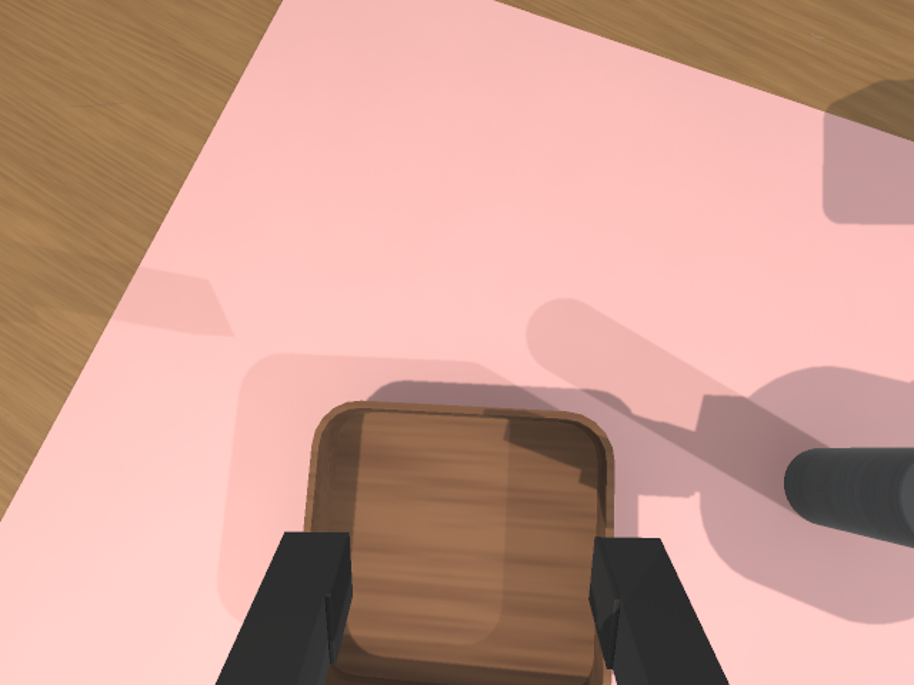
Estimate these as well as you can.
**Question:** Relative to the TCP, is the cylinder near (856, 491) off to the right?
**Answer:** Yes.

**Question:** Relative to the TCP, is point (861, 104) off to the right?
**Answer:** Yes.

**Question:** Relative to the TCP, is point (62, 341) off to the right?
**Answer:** No.

